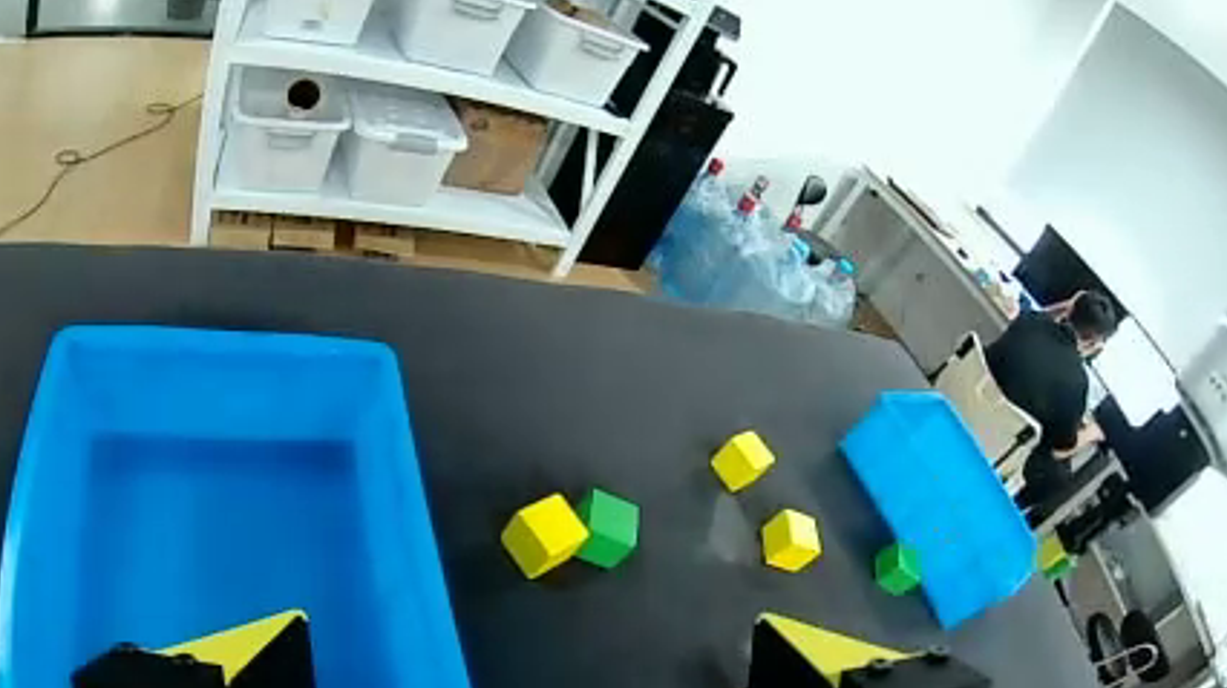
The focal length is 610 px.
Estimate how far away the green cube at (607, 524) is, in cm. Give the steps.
Actual size ≈ 4.3 cm
Endpoints: (607, 493), (607, 568)
Apparent size = 568 − 493 = 75 px
Distance from the camera = focal length × actual size / apparent size = 610 × 4.3 / 75 = 35.0 cm
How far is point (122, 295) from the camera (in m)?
0.32
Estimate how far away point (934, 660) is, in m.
0.07
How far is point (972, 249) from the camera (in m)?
2.24
